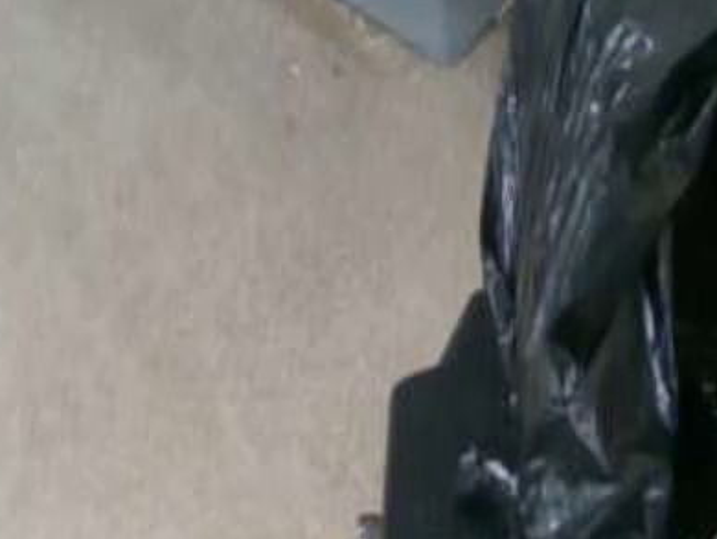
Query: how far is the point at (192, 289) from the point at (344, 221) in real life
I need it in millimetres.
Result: roughly 98 millimetres
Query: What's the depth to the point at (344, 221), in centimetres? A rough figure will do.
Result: roughly 56 centimetres
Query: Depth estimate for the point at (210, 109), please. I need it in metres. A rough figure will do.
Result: roughly 0.63 metres
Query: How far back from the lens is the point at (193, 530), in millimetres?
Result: roughly 477 millimetres
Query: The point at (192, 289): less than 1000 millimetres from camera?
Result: yes
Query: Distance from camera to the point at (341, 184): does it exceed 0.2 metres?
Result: yes
